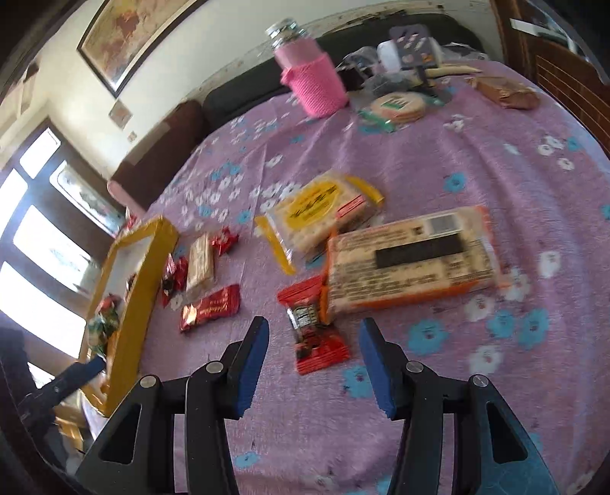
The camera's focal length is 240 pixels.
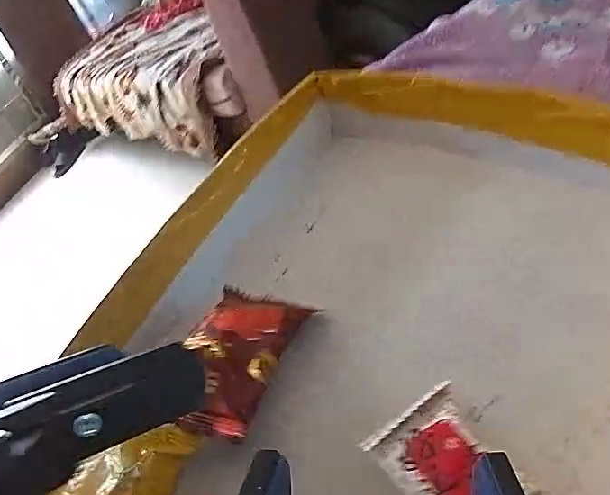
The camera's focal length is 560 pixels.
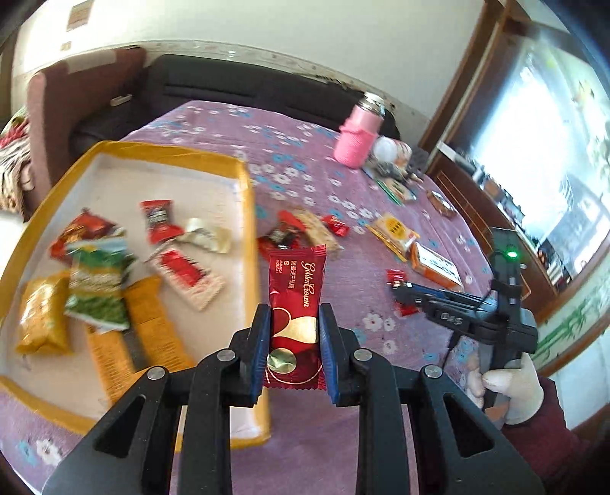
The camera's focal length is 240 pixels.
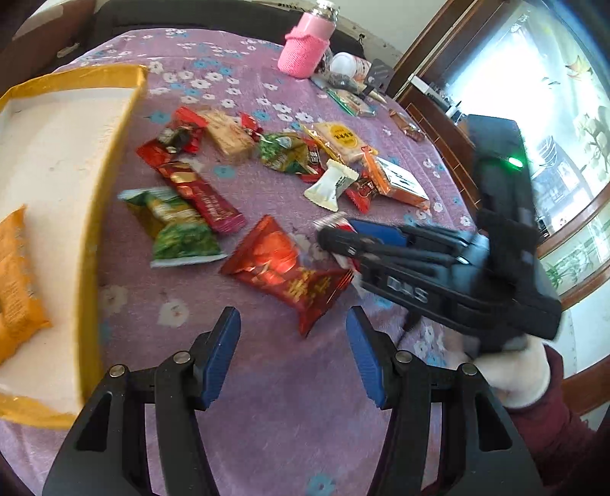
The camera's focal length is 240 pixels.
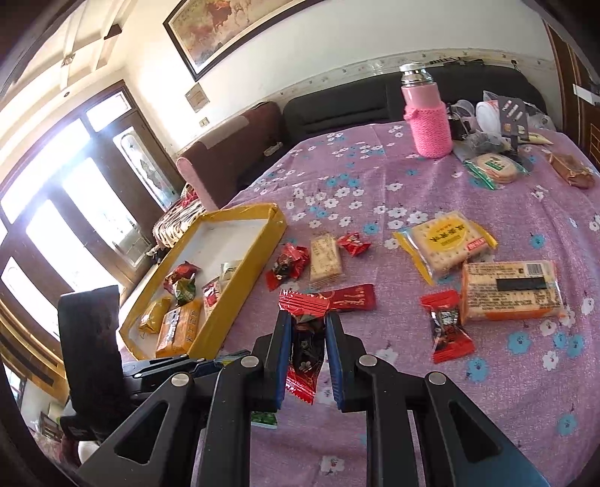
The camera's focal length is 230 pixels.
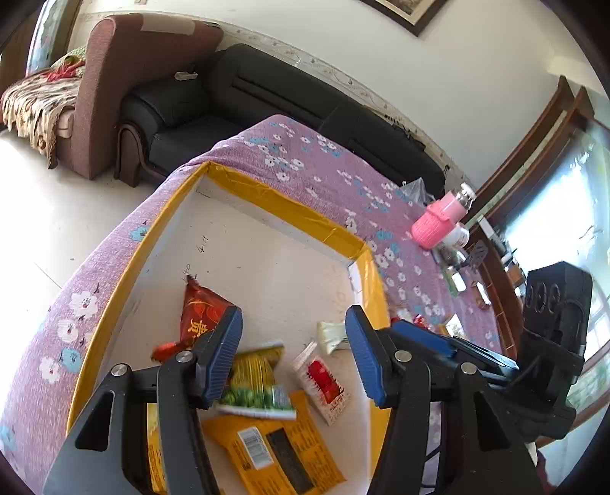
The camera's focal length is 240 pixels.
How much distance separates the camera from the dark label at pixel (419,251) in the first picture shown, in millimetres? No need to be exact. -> 134 millimeters
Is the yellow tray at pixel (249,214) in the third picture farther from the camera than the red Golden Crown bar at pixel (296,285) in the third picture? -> Yep
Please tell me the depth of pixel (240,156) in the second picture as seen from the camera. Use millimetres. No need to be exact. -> 280 millimeters
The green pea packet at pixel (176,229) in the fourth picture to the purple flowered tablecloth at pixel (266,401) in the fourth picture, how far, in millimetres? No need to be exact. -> 109 millimeters
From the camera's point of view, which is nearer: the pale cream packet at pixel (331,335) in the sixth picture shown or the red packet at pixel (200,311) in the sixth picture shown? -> The red packet
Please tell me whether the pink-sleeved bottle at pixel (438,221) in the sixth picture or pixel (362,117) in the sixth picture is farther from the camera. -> Pixel (362,117) in the sixth picture
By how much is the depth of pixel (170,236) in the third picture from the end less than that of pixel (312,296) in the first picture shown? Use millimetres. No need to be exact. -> 47 millimeters
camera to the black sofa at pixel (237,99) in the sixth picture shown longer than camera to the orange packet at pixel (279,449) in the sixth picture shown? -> Yep
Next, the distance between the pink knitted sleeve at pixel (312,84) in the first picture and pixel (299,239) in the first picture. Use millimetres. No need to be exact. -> 273 millimeters
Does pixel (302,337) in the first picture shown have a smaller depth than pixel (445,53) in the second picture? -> Yep
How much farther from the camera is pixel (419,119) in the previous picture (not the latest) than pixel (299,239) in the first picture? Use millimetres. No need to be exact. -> 131 millimeters
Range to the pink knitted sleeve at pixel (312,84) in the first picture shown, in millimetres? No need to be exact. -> 284 millimeters
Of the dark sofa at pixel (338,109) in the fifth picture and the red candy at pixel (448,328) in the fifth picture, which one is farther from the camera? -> The dark sofa
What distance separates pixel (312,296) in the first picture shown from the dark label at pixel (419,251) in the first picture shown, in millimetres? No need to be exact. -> 77 millimeters
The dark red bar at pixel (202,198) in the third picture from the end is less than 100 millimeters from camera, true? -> Nope
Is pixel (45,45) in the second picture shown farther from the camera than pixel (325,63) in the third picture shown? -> Yep
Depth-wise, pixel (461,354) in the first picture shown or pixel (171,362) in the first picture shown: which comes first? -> Pixel (461,354) in the first picture shown
